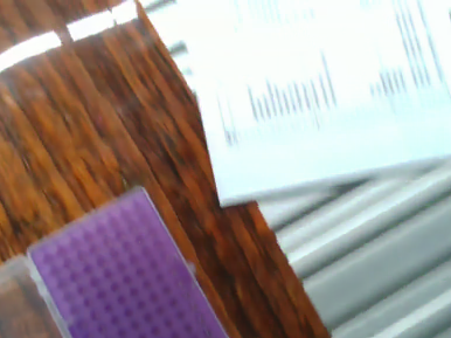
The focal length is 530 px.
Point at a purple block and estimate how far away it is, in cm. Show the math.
Location: (129, 298)
Endpoints: (68, 327), (186, 263)
Size in pixels = √((186 − 68)² + (327 − 263)²) = 134 px
True size ≈ 8.1 cm
Depth = focal length × true size / size in pixels = 530 × 8.1 / 134 = 32.0 cm
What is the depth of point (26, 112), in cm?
39.6
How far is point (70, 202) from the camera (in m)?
0.385
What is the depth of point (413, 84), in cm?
42.2
